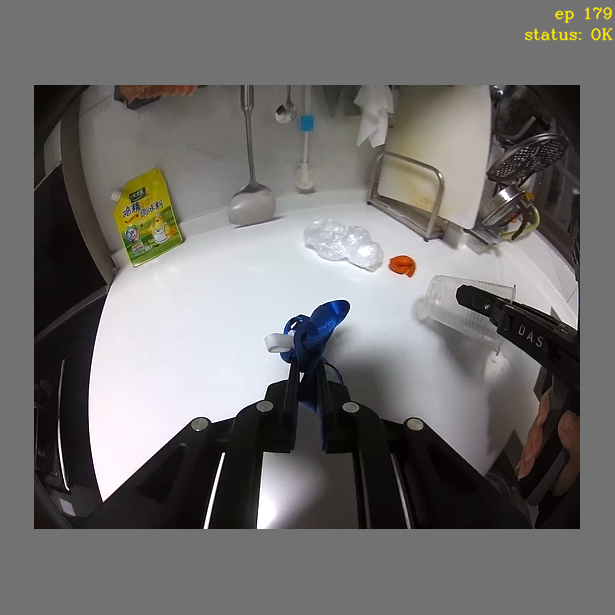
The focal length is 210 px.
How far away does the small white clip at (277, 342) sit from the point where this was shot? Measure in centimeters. Roughly 12.7 centimetres.
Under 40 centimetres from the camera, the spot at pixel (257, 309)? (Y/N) Y
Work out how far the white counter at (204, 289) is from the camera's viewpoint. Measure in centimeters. About 27.2 centimetres from the camera.
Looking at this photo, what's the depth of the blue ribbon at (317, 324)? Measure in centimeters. Roughly 12.6 centimetres from the viewpoint.
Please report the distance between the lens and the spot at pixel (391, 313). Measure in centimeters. Looks like 25.1 centimetres.
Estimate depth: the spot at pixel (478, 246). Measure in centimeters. Looks like 42.5 centimetres.
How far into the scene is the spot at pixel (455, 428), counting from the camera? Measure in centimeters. About 15.1 centimetres from the camera.
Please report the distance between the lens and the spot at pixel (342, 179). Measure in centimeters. Somewhere near 44.8 centimetres.
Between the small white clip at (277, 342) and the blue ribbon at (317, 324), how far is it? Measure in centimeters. Looks like 2.7 centimetres.
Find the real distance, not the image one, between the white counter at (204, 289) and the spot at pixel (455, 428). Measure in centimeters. Around 35.9 centimetres.
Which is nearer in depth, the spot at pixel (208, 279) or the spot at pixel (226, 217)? The spot at pixel (208, 279), it seems.
